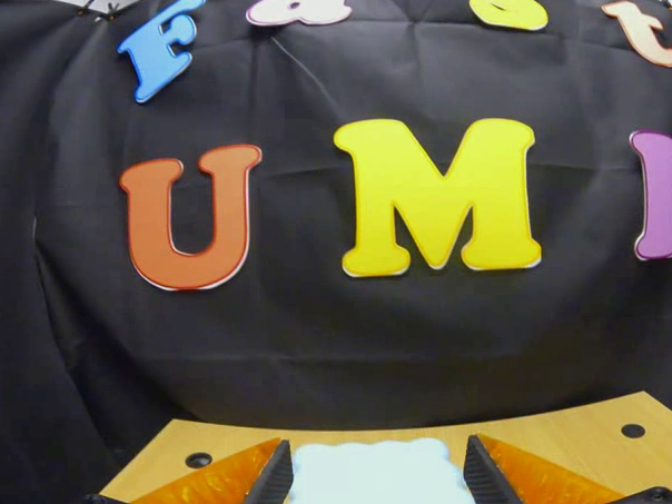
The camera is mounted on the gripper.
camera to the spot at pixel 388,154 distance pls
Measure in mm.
555 mm.
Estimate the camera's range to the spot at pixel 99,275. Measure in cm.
64.3 cm.
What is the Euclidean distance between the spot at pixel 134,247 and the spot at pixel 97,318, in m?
0.204 m.
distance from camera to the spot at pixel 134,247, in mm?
644 mm.
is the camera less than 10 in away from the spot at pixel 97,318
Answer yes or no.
No.
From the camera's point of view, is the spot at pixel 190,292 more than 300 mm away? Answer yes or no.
Yes.
